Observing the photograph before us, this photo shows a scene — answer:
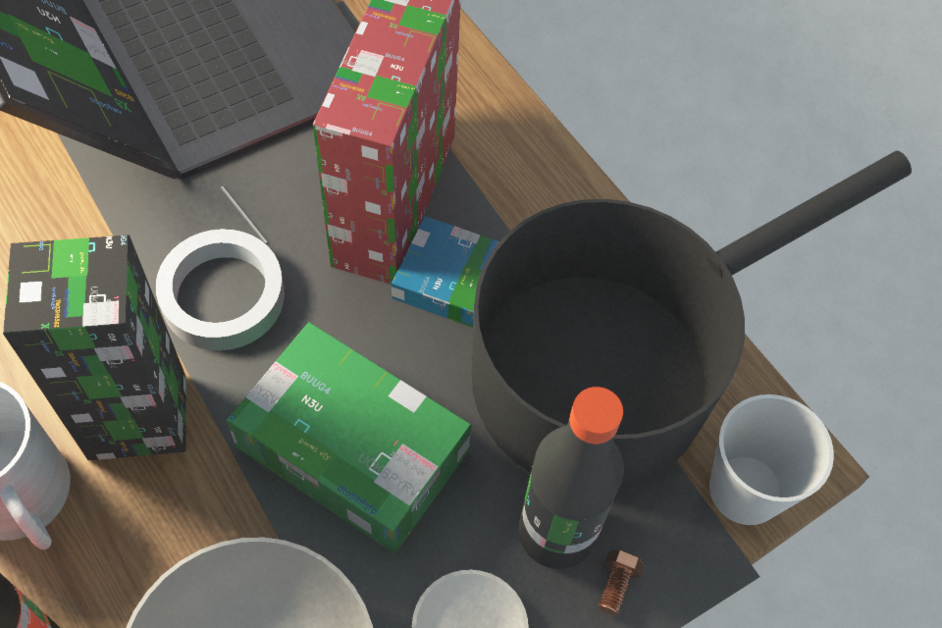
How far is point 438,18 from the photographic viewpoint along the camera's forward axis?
34.97 inches

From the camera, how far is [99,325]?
737 millimetres

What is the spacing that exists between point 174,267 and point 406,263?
0.192m

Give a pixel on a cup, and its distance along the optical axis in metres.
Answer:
(768, 458), 0.932 metres

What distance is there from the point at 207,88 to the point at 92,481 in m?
0.377

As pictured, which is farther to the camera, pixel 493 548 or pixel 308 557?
pixel 493 548

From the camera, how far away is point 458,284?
0.978m

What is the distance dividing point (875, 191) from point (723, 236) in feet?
3.856

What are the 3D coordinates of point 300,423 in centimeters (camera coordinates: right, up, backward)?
(-12.7, -8.2, -88.3)

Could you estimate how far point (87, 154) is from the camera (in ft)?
3.469

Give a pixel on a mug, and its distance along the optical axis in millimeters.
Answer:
[27, 473], 829 millimeters

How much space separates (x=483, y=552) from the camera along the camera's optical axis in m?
0.900

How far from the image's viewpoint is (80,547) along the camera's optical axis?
0.890m

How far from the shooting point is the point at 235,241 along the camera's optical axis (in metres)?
0.993

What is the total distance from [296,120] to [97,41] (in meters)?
0.200

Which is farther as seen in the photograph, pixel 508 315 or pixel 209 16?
pixel 209 16

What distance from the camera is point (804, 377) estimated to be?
195.6cm

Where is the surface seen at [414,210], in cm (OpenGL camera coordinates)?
(-4.7, 8.6, -98.9)

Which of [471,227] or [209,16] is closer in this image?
[471,227]
